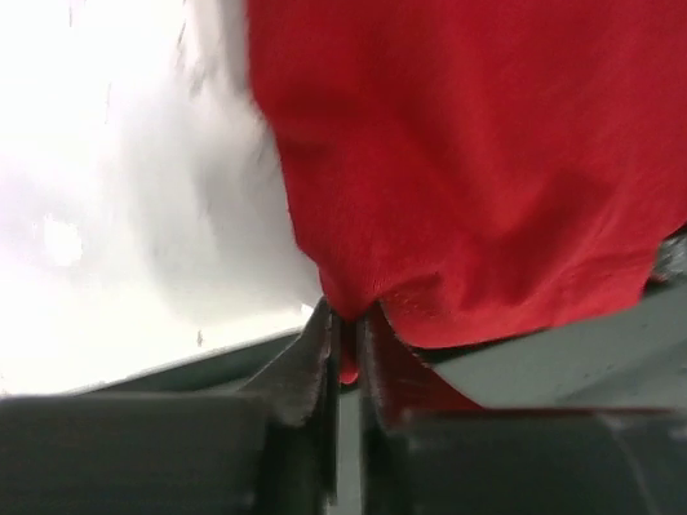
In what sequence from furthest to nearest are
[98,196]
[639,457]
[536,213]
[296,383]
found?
1. [536,213]
2. [98,196]
3. [296,383]
4. [639,457]

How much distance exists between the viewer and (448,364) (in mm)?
192

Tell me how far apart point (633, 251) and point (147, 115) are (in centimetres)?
17.3

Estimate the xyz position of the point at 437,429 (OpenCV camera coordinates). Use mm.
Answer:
(6, 11, 33)

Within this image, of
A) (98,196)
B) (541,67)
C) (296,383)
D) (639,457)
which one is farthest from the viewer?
(541,67)

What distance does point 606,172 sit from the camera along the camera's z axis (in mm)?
162

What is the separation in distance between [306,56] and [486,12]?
0.160ft

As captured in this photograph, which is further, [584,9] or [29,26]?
[584,9]

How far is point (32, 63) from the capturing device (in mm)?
102

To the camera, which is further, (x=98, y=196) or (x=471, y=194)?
(x=471, y=194)

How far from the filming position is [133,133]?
4.53 inches

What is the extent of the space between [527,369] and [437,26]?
0.488ft

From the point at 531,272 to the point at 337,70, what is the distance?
8.9 cm

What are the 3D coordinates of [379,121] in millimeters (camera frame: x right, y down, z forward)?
(9, -35, 130)

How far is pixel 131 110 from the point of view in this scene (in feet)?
0.37

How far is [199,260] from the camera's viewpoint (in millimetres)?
136

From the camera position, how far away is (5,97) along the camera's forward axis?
10.3 cm

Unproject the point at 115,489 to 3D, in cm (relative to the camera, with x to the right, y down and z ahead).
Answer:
(-1.4, 1.4, 3.1)

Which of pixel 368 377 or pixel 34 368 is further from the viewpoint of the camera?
pixel 34 368

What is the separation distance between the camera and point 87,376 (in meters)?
0.14

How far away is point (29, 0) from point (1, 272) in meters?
0.06

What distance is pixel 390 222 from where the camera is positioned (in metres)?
0.14
